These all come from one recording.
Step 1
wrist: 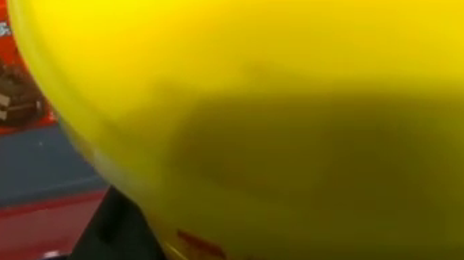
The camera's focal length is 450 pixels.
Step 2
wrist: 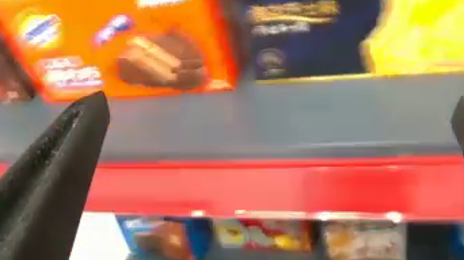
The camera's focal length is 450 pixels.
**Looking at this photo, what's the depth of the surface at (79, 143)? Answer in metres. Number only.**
0.103

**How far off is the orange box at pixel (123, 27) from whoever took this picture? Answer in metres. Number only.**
0.318

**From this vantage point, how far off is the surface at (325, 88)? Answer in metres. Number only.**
0.315

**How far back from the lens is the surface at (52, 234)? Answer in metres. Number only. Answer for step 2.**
0.089

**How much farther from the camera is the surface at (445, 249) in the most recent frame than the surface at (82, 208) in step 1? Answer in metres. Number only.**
0.302

